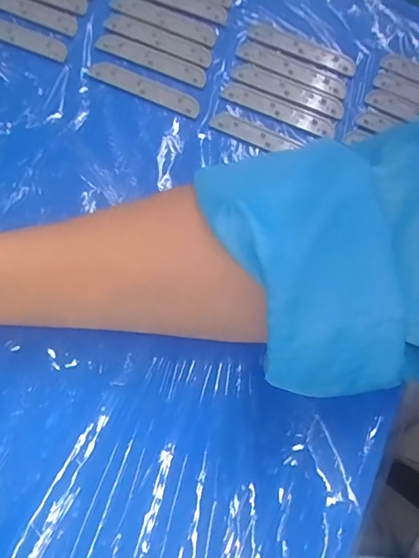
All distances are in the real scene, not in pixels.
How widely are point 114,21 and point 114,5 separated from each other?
0.013 metres

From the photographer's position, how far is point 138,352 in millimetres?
255

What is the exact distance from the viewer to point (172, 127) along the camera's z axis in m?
0.323

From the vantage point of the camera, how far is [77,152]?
0.311 meters

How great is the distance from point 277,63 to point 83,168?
15.2cm

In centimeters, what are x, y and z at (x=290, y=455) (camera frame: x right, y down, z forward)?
(4.2, 9.1, 24.3)

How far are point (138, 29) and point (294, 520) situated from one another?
0.327m

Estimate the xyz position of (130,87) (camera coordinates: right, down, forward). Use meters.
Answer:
(-0.052, -0.125, 0.335)

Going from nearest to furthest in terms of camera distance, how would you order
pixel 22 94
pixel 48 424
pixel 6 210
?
pixel 48 424 < pixel 6 210 < pixel 22 94

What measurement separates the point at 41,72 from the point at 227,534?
0.304 m

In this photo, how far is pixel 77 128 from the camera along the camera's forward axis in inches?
12.55

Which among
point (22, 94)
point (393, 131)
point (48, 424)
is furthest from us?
point (22, 94)

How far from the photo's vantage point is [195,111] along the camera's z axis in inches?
12.77

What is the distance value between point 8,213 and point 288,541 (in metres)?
0.237

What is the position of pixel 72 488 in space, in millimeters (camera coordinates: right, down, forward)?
(-68, 105, 240)

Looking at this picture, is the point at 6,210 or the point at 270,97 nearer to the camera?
the point at 6,210

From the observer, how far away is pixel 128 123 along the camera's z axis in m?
0.326

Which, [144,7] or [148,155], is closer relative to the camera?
[148,155]

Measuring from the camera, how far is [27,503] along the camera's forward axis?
23.8 centimetres

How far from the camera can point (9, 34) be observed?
0.349 metres

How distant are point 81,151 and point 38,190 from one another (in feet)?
0.121

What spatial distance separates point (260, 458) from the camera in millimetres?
243
